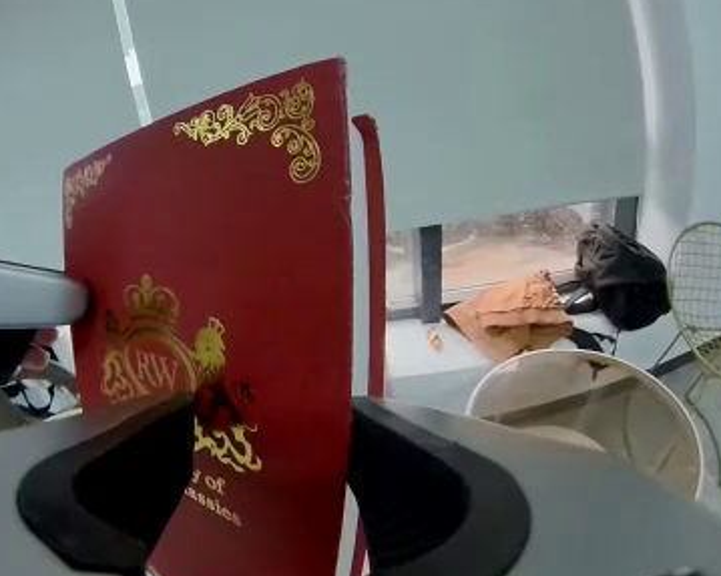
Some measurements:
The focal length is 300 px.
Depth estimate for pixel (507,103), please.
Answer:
81.6 cm
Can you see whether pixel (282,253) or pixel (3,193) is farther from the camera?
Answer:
Pixel (3,193)
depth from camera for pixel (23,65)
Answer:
46.5 cm
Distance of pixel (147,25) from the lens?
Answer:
54.6 cm
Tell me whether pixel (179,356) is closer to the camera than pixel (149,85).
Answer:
Yes
